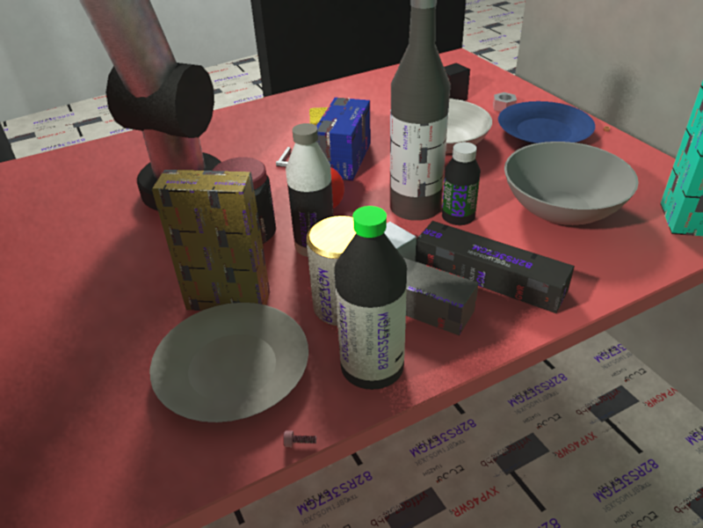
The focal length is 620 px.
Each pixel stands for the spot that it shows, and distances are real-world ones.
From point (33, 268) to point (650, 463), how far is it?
1174 millimetres

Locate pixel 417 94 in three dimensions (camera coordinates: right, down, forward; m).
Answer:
(0.081, -0.208, 0.757)

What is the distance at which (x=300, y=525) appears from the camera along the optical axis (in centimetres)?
116.3

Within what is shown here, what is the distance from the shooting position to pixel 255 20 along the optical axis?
1886 millimetres

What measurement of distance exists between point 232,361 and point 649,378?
43.21 inches

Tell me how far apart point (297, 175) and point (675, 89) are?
799 mm

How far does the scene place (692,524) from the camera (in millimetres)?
1141

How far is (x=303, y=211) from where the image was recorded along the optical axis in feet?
2.541

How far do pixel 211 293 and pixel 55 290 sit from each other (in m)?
0.220

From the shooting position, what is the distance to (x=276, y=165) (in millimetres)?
1002

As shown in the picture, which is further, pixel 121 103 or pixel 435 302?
pixel 121 103

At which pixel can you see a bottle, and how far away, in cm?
(371, 304), 56.8 cm

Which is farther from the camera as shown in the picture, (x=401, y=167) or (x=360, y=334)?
(x=401, y=167)

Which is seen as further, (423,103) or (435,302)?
(423,103)

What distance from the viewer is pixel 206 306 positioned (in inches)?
29.19

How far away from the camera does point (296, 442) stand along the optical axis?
0.592 m

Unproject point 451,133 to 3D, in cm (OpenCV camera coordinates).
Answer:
(17.2, -22.5, 106.3)

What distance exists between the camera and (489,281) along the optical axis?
2.463ft

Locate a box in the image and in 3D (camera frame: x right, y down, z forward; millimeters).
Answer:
(439, 297), at (98, 38, 686)
